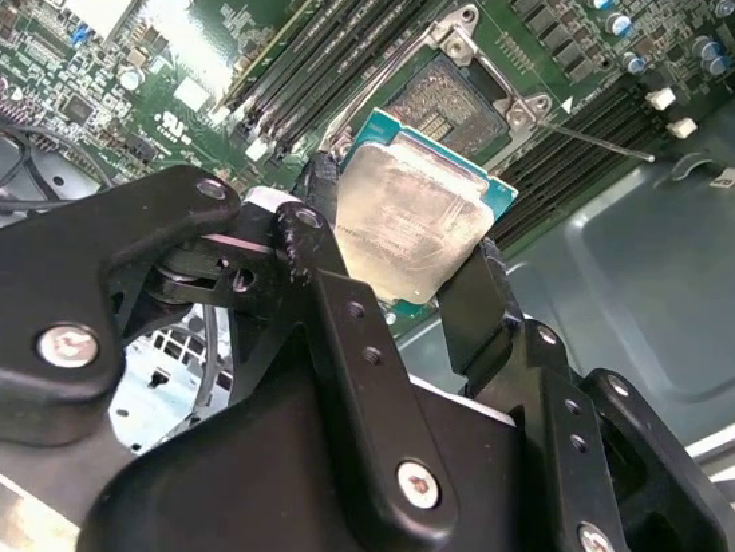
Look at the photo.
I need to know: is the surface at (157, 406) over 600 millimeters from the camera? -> nope
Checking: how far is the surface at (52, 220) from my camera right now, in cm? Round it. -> 8
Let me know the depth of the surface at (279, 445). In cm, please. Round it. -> 7
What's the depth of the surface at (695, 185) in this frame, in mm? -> 246
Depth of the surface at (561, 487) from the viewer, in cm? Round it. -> 7
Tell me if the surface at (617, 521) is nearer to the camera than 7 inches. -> yep
